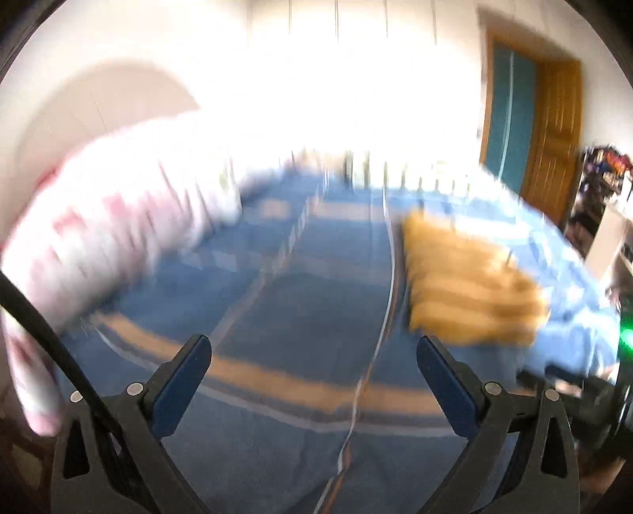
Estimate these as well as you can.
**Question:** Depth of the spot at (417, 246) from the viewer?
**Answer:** I'd estimate 329 millimeters.

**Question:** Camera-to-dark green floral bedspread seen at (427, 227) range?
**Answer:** The camera can't see the dark green floral bedspread from here.

